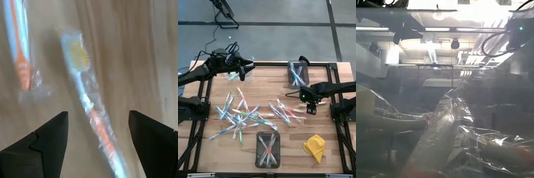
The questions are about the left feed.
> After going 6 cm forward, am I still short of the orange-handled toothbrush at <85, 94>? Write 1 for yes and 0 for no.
0
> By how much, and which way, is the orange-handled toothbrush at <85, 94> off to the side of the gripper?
left: 1.1 cm
